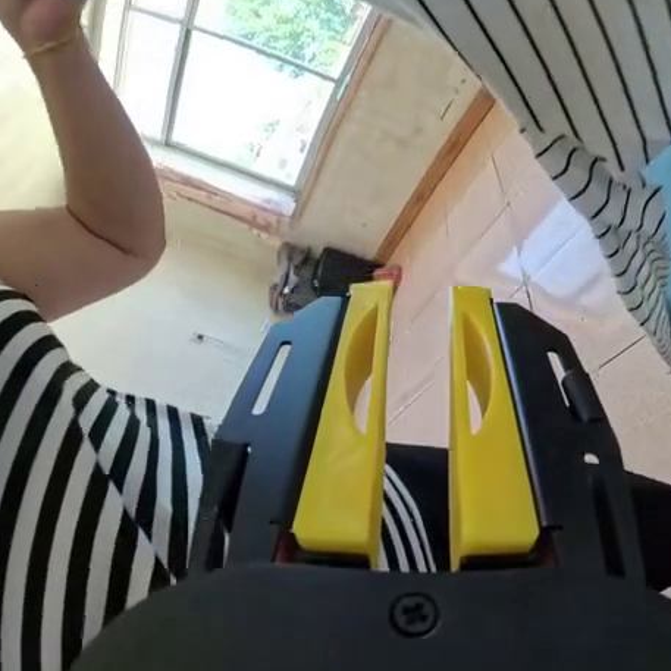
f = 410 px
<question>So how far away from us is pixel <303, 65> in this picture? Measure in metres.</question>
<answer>2.86 m</answer>
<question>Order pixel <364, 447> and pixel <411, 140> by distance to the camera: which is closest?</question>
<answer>Pixel <364, 447></answer>
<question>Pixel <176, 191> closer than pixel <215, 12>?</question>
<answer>No</answer>
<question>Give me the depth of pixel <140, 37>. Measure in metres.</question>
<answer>2.76 m</answer>
